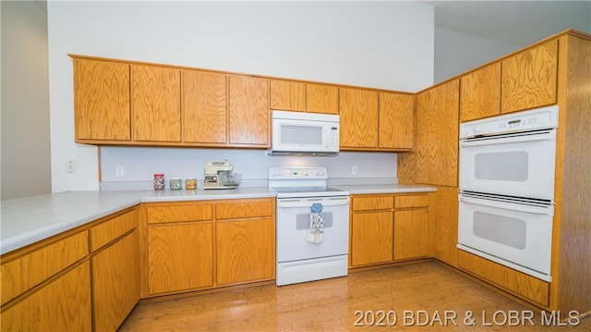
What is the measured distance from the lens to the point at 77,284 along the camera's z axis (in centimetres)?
115

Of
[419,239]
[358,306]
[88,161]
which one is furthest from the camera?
[419,239]

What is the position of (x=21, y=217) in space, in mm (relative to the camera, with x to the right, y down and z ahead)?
(-1349, 255, 1137)

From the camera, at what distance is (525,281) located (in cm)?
181

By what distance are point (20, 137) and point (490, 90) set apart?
5.07 m

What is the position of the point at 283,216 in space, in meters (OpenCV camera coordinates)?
(-0.11, 0.48, 2.18)

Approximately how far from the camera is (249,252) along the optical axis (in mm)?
2109

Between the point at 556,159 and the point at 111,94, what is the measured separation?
350 cm

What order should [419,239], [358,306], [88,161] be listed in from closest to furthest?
[358,306], [88,161], [419,239]

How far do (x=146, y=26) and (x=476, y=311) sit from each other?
3960 mm

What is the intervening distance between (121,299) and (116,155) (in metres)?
1.38

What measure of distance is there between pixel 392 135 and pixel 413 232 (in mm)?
1166

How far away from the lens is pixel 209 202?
1994mm

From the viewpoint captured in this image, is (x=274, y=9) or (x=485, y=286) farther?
(x=274, y=9)

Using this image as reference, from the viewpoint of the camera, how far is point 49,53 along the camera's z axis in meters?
2.13

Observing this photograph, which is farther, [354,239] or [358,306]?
[354,239]

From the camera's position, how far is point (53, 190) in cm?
217

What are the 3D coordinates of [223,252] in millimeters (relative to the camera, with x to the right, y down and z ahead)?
(-639, 765, 2035)

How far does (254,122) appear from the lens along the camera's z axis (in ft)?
7.82

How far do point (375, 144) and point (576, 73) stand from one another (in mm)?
1600

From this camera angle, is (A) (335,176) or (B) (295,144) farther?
(A) (335,176)

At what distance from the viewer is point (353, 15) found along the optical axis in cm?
304

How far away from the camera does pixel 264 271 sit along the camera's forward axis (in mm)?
2152
